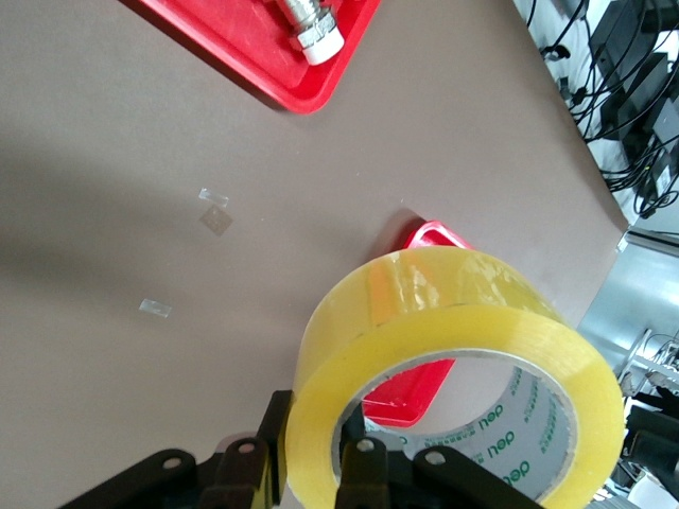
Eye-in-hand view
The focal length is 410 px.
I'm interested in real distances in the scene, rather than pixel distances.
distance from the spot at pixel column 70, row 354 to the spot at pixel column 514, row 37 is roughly 700 millimeters
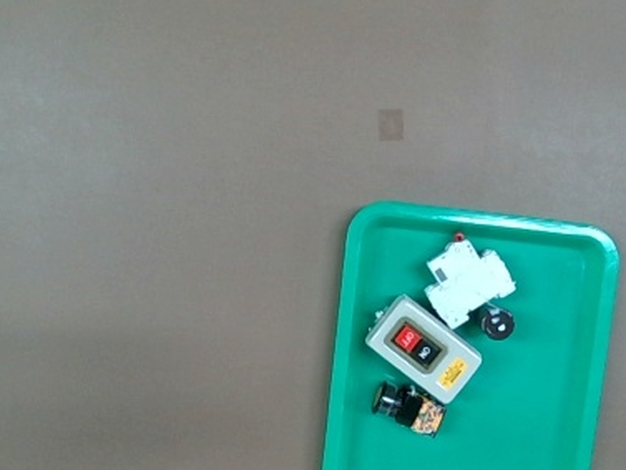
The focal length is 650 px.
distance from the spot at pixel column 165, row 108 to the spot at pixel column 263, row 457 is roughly 356 millimeters
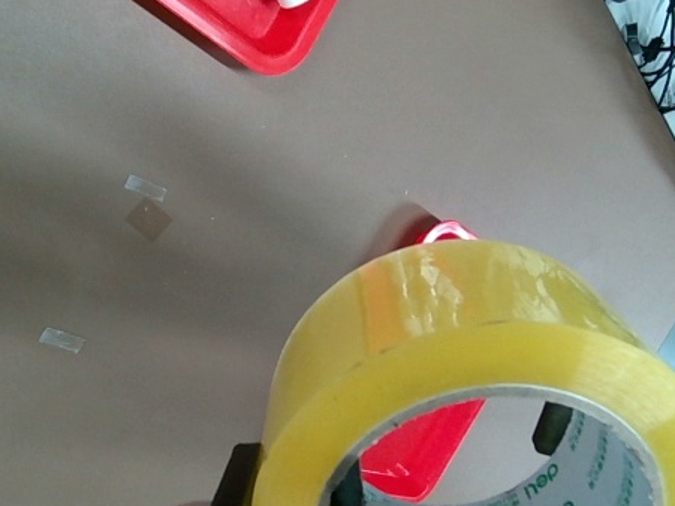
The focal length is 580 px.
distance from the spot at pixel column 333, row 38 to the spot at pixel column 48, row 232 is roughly 272 millimeters
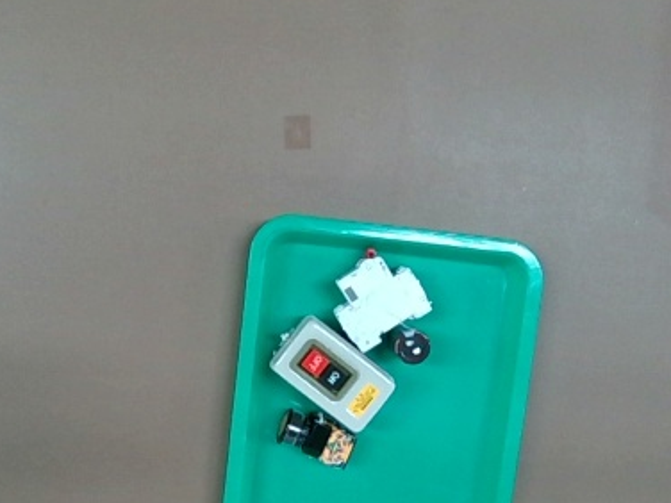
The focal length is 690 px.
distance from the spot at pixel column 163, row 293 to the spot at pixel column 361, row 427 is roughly 214 millimeters
